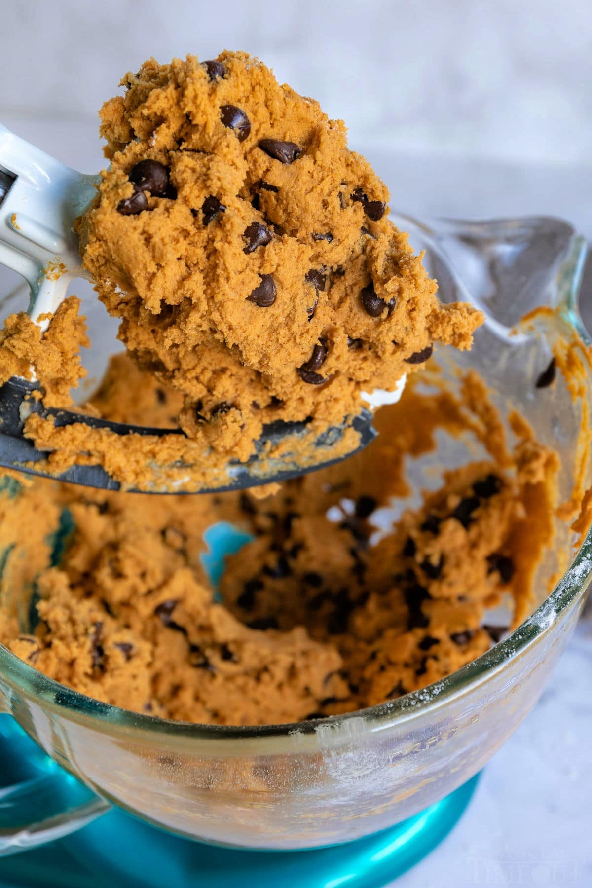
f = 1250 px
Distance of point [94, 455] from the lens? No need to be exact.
18 inches

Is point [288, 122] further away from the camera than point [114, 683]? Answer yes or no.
no

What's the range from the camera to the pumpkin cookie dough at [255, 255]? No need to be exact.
15 inches

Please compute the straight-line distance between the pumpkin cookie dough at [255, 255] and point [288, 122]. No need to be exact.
2 inches

